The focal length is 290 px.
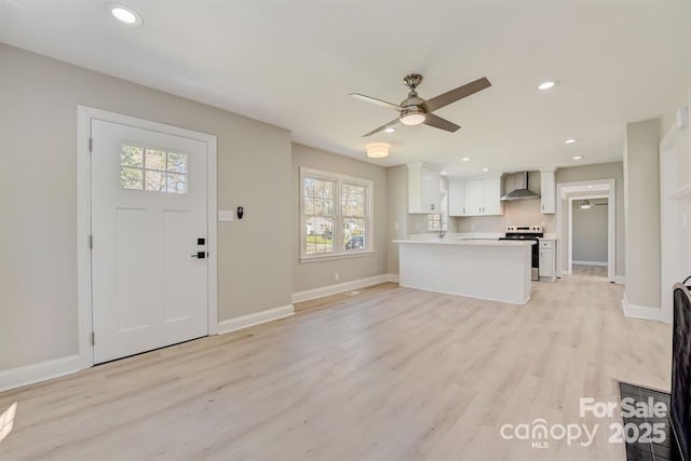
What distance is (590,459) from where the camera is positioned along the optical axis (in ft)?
4.91

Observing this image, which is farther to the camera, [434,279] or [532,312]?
[434,279]

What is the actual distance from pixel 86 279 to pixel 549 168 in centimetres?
812

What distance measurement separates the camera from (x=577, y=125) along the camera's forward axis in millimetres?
3941

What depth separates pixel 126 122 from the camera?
274cm

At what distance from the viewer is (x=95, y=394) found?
213 cm

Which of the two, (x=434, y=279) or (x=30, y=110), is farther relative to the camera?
(x=434, y=279)

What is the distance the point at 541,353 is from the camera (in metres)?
2.75

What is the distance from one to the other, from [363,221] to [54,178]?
4690 mm

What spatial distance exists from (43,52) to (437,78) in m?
3.26

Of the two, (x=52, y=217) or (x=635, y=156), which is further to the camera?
(x=635, y=156)

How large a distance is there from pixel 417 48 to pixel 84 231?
3.15 metres

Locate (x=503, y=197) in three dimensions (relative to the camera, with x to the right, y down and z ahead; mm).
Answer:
(3916, -829, 7227)

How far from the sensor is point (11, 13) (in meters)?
1.90

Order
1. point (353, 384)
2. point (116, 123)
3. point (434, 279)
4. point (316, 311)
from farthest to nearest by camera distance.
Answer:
point (434, 279) > point (316, 311) > point (116, 123) > point (353, 384)

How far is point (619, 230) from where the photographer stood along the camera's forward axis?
6.05m

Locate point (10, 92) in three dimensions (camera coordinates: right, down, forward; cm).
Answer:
(-255, -105, 222)

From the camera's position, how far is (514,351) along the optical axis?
2.80 meters

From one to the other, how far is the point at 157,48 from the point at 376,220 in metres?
4.80

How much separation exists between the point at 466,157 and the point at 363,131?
8.66ft

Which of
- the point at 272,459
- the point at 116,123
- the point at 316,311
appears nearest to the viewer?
the point at 272,459

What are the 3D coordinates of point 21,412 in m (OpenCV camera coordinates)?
(-2.12, 1.19, 1.91)

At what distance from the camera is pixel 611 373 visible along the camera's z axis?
7.79ft
